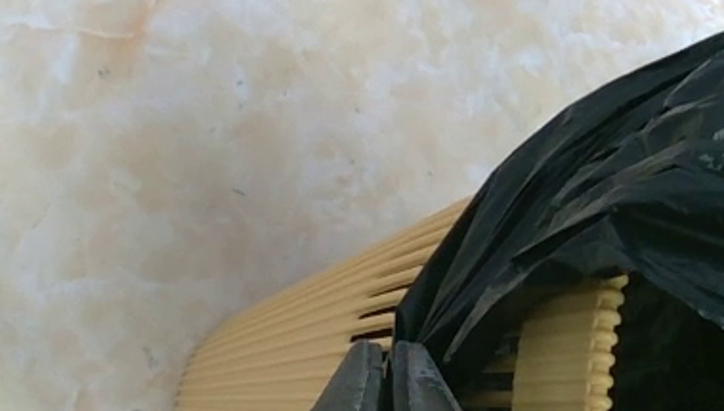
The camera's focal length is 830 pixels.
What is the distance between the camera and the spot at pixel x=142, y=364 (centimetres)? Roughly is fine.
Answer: 38 cm
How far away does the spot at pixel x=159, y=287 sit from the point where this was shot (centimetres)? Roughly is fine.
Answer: 39 cm
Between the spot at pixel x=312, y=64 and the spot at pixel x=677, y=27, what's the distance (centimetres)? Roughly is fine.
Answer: 29 cm
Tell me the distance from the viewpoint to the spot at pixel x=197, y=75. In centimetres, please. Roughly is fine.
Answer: 42 cm
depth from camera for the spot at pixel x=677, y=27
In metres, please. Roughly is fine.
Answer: 0.59 m
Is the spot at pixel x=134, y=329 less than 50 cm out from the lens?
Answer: Yes
